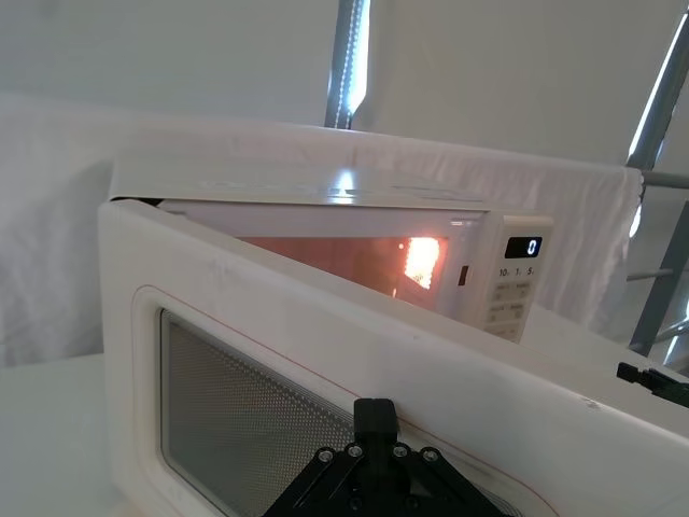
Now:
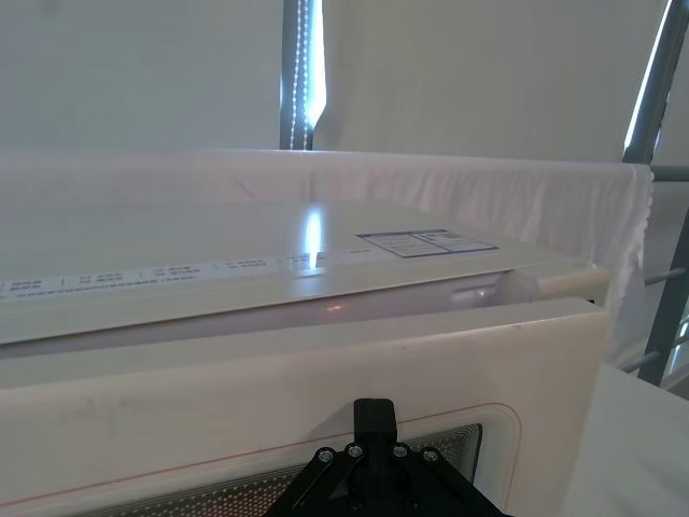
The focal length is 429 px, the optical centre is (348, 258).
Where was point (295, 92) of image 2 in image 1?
[343, 83]
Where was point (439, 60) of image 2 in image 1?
[463, 64]
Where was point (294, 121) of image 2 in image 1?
[340, 107]
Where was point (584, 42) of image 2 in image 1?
[595, 55]
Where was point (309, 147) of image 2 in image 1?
[349, 128]
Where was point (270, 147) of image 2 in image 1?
[319, 125]
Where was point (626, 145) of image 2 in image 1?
[630, 152]
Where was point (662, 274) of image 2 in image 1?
[651, 271]
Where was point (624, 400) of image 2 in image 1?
[581, 344]
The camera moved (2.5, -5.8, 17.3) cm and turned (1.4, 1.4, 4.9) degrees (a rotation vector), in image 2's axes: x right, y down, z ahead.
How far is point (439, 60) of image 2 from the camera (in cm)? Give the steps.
In image 1: (463, 64)
Lens distortion: small
Without the rotation = (463, 64) rotated by (-1.4, -1.4, -4.9) degrees = (434, 69)
Shift in y = 69 - 60 = 9 px, too small to triangulate
Depth ~ 90.9 cm
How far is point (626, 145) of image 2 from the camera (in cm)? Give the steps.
In image 1: (630, 152)
Lens distortion: small
Without the rotation = (630, 152) rotated by (-1.4, -1.4, -4.9) degrees = (604, 142)
Shift in x = 604 - 626 = -22 px
Pixels from centre = 604 - 348 = 256 px
Depth = (focal length * move right - pixels from centre * move ahead) / shift = (429 * 2.5 - 256 * 17.3) / (-22) = (1072.5 - 4428.8) / (-22) = -3356.3 / (-22) = 152.6 cm
